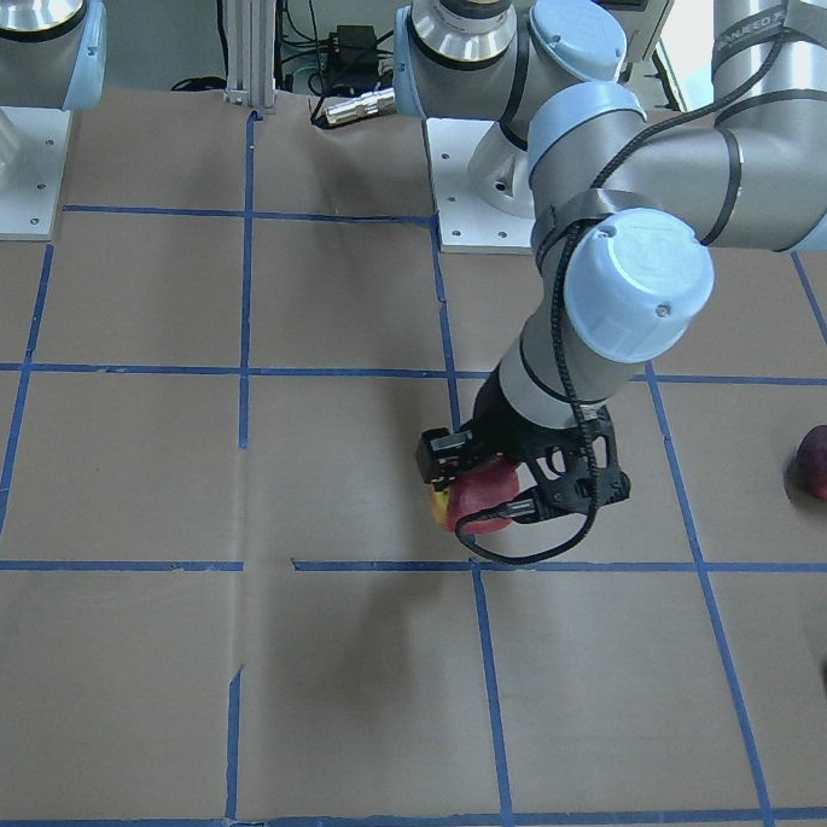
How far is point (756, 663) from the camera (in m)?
0.831
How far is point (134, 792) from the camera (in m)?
0.742
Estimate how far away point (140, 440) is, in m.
0.919
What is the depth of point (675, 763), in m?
0.774
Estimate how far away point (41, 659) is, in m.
0.799
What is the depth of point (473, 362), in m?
0.990
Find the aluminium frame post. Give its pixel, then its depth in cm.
(250, 24), 108.9 cm
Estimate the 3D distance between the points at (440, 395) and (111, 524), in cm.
39.4
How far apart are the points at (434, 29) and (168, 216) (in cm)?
39.7
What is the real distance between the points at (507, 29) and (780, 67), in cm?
43.5
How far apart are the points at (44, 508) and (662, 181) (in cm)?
64.9
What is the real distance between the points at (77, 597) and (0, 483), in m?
0.158
